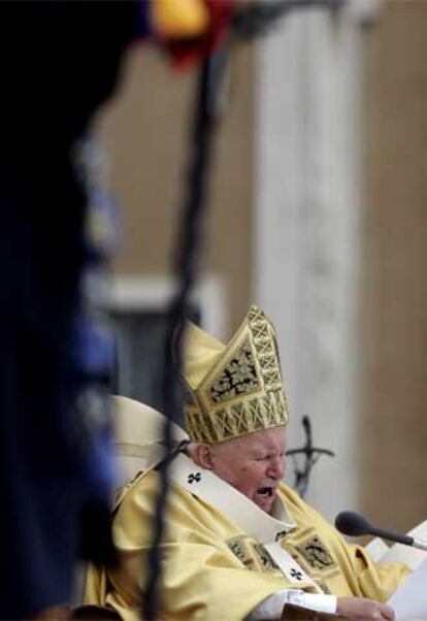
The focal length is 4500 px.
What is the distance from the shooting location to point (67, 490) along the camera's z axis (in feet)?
19.8

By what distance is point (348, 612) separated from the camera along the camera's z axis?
890cm

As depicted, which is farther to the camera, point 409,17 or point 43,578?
point 409,17

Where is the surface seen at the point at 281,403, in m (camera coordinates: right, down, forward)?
(0.15, 0.20, 9.86)

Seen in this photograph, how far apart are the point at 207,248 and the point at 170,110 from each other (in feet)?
4.47

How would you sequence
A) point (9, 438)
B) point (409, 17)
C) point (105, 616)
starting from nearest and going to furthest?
point (9, 438)
point (105, 616)
point (409, 17)

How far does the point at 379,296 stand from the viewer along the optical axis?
803 inches

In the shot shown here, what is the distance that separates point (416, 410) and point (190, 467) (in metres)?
10.3

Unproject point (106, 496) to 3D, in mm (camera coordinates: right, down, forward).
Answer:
(-147, 256, 6191)

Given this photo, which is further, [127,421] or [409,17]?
[409,17]

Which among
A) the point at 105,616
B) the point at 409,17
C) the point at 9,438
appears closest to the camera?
the point at 9,438

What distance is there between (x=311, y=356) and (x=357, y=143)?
3.68 ft

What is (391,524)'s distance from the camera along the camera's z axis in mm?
18453

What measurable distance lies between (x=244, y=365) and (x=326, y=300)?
10722 millimetres

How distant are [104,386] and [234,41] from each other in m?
0.51

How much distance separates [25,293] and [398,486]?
46.7 feet

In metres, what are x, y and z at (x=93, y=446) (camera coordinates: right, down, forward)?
(-0.16, 0.18, 6.08)

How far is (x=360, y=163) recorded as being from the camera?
68.1 feet

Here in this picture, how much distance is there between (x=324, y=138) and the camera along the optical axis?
67.2 ft

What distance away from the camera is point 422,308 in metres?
20.1

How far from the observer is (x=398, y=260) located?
20.3 m

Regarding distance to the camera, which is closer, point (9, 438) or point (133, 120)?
point (9, 438)

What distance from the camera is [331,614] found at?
894 centimetres
